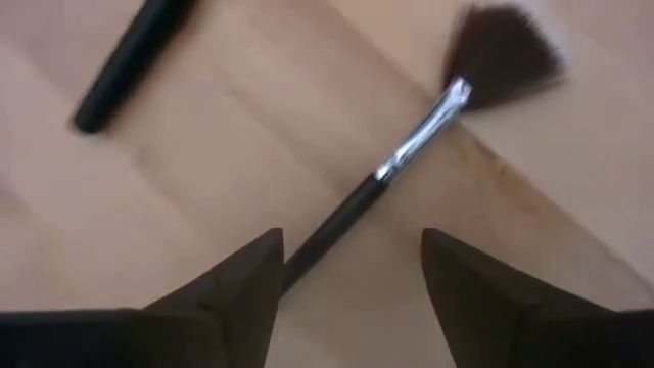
Operator: Identify which of the handle at (141, 37) and the silver ferrule at (453, 102) is farther from the gripper's fingertips.
Robot: handle
Operator: To bring the handle at (141, 37) to the thin dark brush at (503, 56), is the motion to the right or to the left in the image?
Robot: right
